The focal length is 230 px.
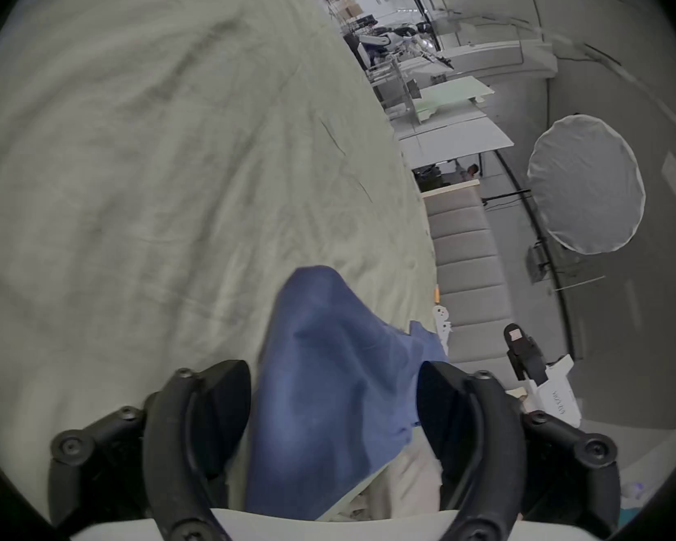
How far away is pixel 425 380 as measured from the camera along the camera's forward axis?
102 millimetres

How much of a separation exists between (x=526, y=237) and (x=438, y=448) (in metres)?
8.511

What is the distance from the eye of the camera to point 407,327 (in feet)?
1.336

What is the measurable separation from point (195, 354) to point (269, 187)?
10.2 cm

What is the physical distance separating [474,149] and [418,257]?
2680 millimetres

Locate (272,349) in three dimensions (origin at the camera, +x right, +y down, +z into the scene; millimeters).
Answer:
(-35, 43, 118)

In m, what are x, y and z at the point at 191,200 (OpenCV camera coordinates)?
(-0.063, -0.030, 0.084)

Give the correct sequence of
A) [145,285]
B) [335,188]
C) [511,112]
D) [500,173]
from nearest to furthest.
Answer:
[145,285] < [335,188] < [511,112] < [500,173]

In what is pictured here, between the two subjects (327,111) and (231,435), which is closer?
(231,435)

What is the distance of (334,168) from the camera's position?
227 millimetres

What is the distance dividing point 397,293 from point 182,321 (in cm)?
33.3

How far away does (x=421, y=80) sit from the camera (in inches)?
155.38

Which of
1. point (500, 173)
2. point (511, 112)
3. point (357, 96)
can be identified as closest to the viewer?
point (357, 96)

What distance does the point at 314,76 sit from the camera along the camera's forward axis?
0.230 metres

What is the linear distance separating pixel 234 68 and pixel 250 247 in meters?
0.130

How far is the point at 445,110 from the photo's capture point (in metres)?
3.117

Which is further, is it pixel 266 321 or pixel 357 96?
pixel 357 96

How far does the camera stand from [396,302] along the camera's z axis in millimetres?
349

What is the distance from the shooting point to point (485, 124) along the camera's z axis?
2.468 m

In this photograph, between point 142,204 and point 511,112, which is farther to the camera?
point 511,112

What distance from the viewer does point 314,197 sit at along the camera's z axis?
18.0 centimetres

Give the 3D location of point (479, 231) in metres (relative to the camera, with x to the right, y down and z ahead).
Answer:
(0.749, -0.197, 1.071)

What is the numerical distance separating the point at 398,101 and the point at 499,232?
5419mm
